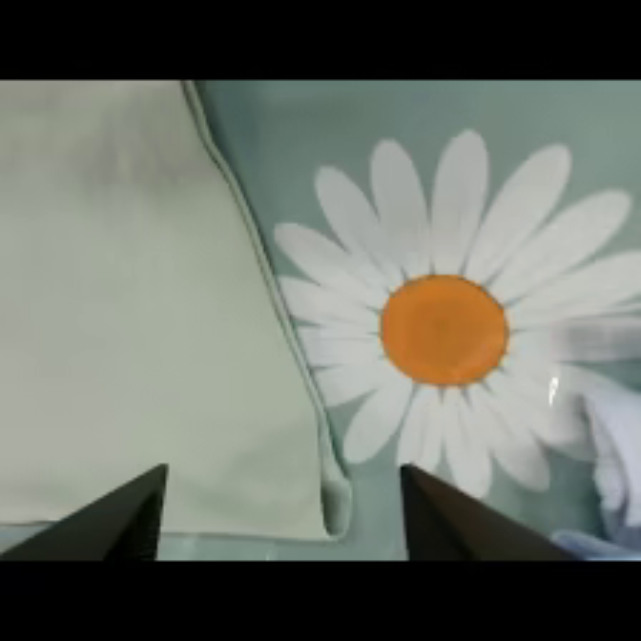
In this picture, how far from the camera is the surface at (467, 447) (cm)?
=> 21.0 centimetres
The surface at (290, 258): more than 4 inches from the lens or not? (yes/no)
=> Yes
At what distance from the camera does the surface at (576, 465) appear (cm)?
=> 19.9 centimetres
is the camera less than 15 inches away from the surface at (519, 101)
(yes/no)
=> Yes
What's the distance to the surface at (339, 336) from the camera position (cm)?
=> 21.0 centimetres
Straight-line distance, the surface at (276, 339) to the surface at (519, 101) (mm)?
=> 100 millimetres
